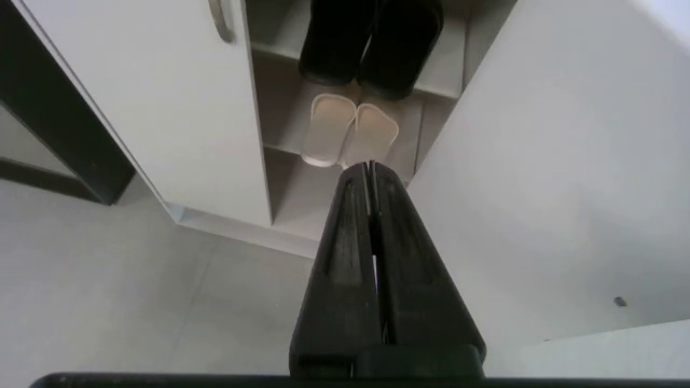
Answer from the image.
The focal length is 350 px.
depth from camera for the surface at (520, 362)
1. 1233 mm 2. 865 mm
2

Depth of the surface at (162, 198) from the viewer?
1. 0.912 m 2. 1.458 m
1

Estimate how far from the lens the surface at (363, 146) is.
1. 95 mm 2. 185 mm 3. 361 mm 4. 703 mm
4

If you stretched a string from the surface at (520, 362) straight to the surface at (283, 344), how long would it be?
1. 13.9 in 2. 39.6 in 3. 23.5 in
3

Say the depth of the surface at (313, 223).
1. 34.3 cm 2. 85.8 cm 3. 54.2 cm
2

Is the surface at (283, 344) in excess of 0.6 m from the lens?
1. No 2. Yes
2

